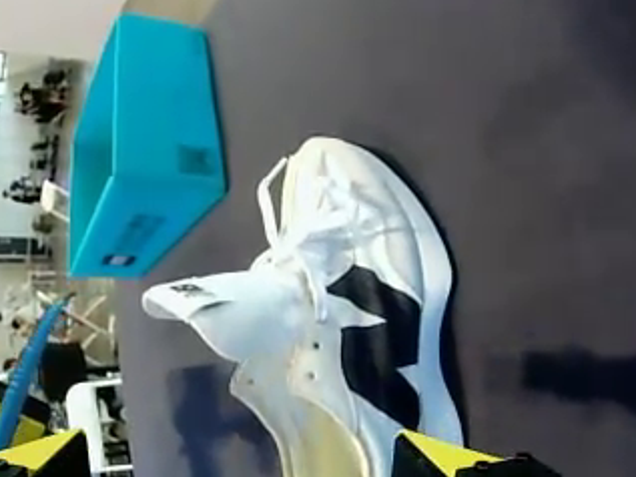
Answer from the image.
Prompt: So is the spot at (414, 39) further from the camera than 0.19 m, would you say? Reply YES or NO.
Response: YES.

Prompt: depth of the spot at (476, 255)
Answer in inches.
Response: About 10.0 in.

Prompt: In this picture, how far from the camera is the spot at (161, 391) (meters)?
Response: About 0.645 m.

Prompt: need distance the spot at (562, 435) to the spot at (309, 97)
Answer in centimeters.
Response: About 34.5 cm.

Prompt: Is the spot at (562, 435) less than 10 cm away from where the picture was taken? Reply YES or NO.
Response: NO.

